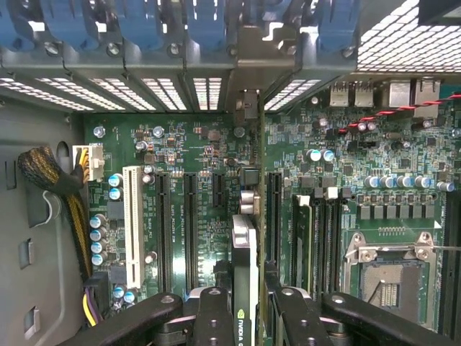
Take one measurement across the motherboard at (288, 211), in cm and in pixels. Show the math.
Physical size ≈ 27.5 cm
Edges: (89, 205), (444, 216)
Size in the image = √((444 − 89)² + (216 − 205)²) = 355 px
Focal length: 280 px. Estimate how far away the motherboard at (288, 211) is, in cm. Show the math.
Depth = focal length × physical size / size in the image = 280 × 27.5 / 355 = 21.7 cm
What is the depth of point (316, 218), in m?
0.21
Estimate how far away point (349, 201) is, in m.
0.22
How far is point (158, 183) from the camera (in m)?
0.21
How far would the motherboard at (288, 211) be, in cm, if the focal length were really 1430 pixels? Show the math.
Depth = focal length × physical size / size in the image = 1430 × 27.5 / 355 = 110.8 cm
